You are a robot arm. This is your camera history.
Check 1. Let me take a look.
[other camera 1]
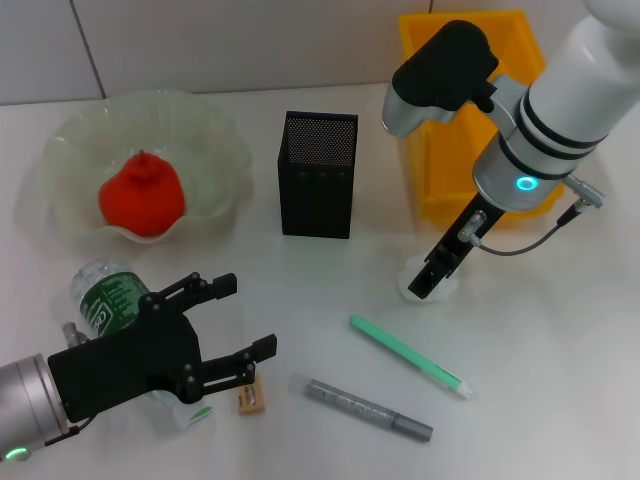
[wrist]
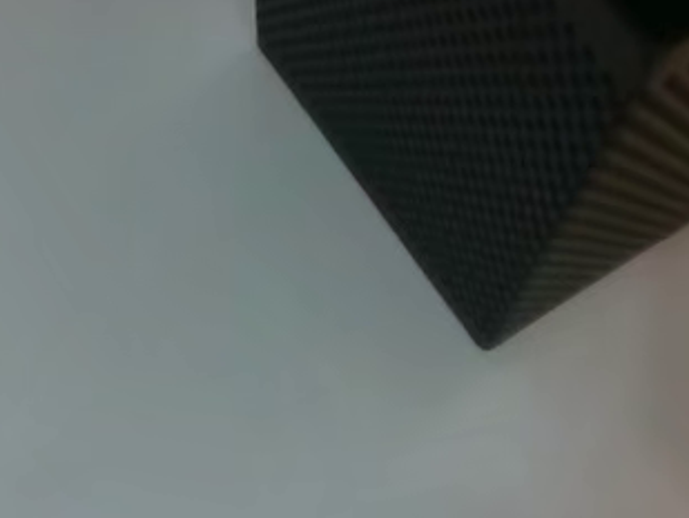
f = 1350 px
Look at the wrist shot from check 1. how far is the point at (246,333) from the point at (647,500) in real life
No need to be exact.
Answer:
That's roughly 3 in.
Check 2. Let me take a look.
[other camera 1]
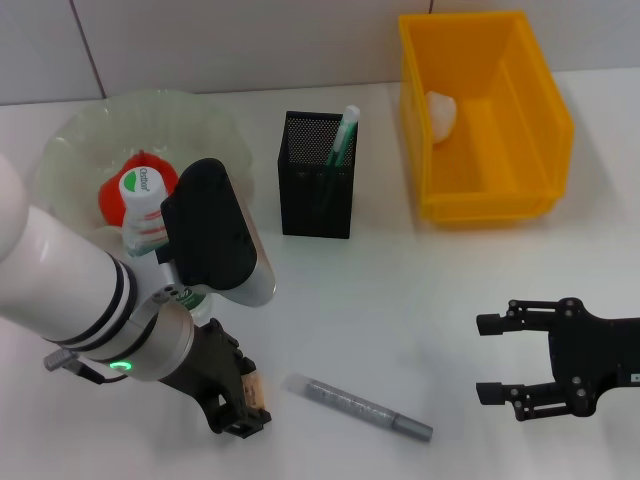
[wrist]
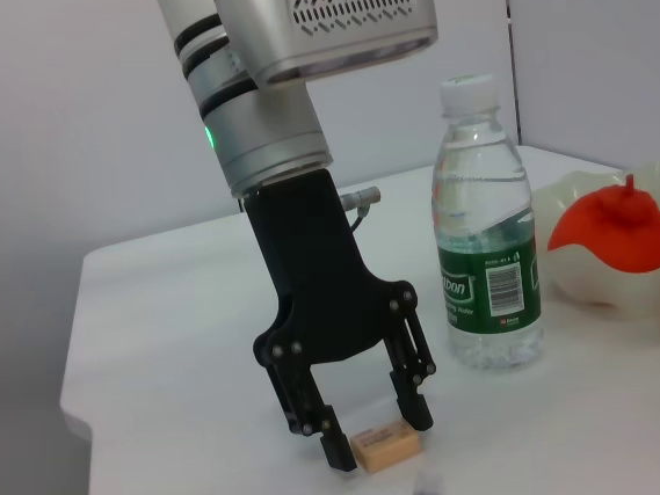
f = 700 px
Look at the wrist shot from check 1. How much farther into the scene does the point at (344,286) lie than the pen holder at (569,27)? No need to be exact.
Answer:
Roughly 4 in farther from the camera.
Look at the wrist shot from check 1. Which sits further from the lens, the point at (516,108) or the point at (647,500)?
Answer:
Farther: the point at (647,500)
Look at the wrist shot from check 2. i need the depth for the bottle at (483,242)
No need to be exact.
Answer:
16 in from the camera.
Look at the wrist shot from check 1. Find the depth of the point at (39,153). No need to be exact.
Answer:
9 in, roughly.
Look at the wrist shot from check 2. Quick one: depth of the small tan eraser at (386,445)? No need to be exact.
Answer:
14 in from the camera.
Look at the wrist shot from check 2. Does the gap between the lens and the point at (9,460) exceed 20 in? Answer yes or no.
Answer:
Yes.
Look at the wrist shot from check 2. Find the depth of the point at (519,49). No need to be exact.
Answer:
About 37 in from the camera.
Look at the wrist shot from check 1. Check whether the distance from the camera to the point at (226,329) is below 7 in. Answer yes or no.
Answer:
No.
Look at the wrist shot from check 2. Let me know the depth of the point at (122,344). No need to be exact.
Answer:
Looks like 23 in.
